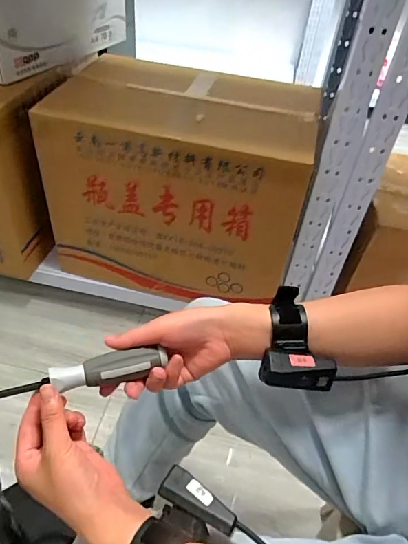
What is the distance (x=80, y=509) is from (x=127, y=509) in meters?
0.04

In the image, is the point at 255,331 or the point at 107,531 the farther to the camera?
the point at 255,331

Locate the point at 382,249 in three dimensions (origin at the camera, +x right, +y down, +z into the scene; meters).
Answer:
(0.392, -0.048, 0.964)

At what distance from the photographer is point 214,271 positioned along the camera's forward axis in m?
1.05

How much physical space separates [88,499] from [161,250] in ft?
2.45

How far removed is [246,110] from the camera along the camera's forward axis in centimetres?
96.8

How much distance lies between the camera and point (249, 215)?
910 millimetres

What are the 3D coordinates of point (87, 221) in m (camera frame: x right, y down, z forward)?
(-0.300, -0.129, 1.078)

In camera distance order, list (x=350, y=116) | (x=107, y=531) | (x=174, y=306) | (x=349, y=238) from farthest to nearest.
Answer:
(x=174, y=306) > (x=349, y=238) > (x=350, y=116) > (x=107, y=531)

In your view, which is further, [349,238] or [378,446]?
[349,238]

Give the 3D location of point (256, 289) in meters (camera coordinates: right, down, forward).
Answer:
(0.128, 0.045, 1.058)

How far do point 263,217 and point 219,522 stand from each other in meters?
0.66

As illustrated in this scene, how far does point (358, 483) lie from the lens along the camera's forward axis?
0.47 meters

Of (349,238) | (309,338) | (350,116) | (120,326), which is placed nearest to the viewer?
(309,338)

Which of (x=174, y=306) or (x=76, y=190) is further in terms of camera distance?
(x=174, y=306)

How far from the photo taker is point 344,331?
44.0 centimetres

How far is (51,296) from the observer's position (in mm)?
1341

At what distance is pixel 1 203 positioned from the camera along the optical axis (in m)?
1.05

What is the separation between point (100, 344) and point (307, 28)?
6.119ft

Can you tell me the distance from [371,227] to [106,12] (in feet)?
3.20

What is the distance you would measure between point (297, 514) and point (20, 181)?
3.259ft

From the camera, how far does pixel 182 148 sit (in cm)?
84.4

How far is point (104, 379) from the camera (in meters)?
0.40
